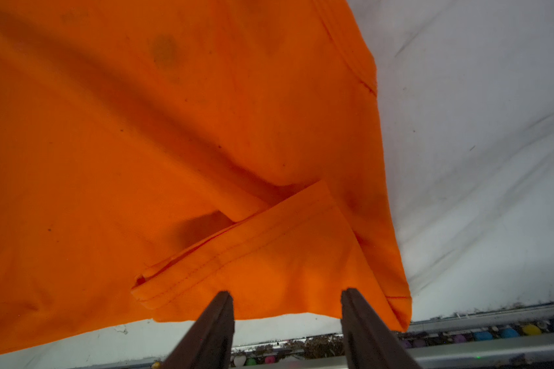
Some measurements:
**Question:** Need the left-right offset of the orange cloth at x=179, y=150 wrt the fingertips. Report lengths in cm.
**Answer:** 7.5cm left

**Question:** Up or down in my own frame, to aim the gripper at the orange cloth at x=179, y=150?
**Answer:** Up

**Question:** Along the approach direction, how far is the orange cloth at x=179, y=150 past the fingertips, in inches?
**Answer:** Approximately 3.2in

